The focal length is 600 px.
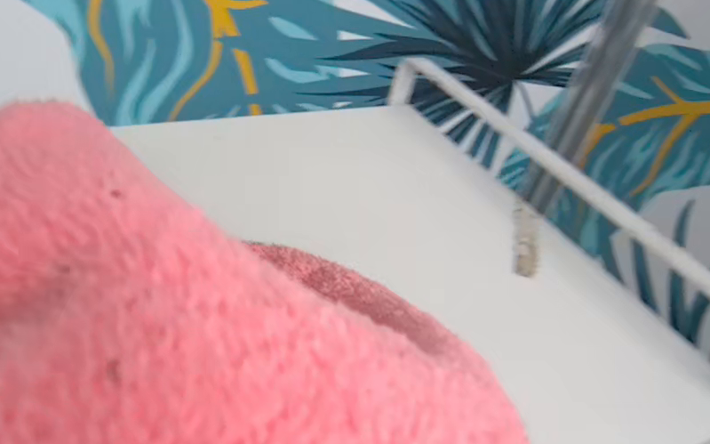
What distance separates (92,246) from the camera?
63mm

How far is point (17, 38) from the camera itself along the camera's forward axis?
37.0 cm

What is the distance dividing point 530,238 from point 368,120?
0.320 ft

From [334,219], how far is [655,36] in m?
0.575

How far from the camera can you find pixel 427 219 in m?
0.251

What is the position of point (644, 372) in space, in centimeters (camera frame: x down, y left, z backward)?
(4.8, -9.3, -20.9)

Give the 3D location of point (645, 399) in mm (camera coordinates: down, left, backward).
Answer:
(53, -90, -200)

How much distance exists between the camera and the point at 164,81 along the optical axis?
44.6 cm

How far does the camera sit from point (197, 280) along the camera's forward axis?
2.45 inches

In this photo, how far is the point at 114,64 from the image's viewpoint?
0.415 meters

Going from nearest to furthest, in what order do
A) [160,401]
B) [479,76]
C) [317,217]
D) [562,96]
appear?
[160,401] < [317,217] < [479,76] < [562,96]

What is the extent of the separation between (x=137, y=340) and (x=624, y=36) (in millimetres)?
728

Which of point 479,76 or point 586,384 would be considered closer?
point 586,384

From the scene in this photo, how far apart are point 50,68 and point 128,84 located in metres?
0.056

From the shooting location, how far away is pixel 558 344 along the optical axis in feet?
0.685

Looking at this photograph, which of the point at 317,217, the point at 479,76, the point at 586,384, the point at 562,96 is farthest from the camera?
the point at 562,96

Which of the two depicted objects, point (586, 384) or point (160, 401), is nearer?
point (160, 401)

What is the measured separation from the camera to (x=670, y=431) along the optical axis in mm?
192

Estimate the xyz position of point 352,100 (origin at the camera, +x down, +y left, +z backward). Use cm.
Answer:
(-10.2, 0.7, -56.7)

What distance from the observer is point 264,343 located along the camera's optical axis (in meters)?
0.059

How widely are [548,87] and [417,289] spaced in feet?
1.842

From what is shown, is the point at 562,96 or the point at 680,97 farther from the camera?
the point at 562,96

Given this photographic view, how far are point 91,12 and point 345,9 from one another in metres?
0.205
